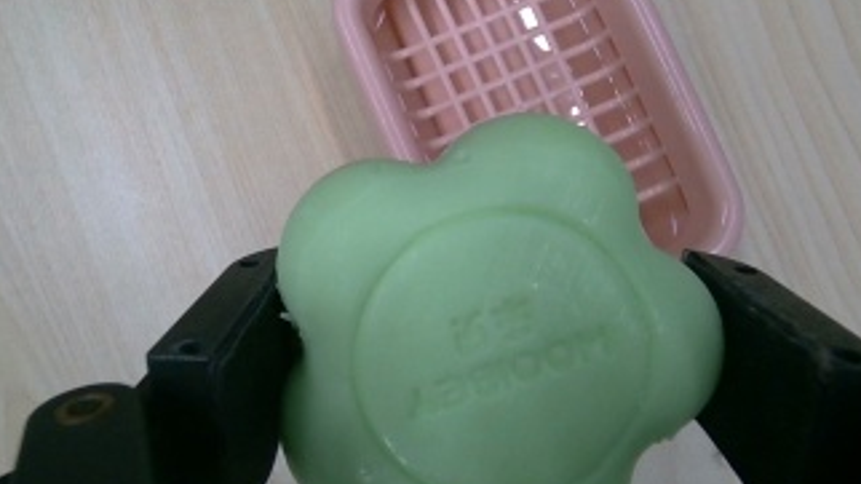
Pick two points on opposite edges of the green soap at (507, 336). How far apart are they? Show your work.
Actual span ≈ 5.5 cm
Opposite edges: (303, 336), (720, 336)
Span in the image = 720 - 303 = 417 px
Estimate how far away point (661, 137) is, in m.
0.17
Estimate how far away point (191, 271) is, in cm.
18.3
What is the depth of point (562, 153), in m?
0.07
